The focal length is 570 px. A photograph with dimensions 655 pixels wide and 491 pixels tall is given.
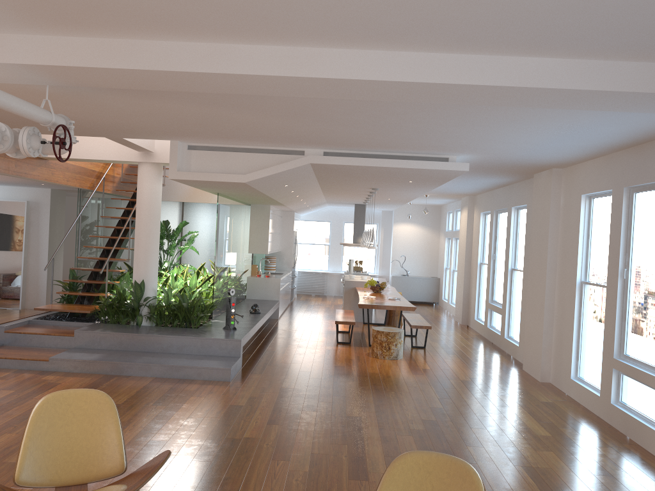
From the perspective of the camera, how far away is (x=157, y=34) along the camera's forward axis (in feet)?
10.6

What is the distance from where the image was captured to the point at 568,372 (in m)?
6.62

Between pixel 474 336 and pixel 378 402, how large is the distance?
5035 millimetres

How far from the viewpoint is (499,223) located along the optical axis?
10129 mm

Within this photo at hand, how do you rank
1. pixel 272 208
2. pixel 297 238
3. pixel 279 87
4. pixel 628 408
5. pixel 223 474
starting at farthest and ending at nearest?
pixel 297 238 → pixel 272 208 → pixel 628 408 → pixel 223 474 → pixel 279 87

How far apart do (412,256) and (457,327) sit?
4.49 m

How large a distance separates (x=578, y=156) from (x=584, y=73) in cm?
314

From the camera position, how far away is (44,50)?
3.35 m

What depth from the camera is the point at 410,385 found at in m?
6.69

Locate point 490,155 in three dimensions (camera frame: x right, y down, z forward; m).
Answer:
(1.83, -1.01, 6.39)

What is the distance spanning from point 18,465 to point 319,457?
2.15 metres

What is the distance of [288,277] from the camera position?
1312 cm

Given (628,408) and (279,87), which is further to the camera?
(628,408)

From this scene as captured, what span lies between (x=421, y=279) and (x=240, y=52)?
12615 mm

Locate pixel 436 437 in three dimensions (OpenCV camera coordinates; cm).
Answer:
(95, 167, 494)

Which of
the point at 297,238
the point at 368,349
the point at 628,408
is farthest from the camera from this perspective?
the point at 297,238

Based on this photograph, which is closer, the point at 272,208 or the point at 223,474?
the point at 223,474

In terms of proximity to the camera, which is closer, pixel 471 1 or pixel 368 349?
pixel 471 1

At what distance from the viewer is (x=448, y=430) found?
16.9 ft

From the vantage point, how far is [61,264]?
1150cm

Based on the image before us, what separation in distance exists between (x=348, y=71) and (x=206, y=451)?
2.99 meters

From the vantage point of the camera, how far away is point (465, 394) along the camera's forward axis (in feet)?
21.1

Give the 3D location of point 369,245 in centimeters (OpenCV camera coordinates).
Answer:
(68, -1, 924)
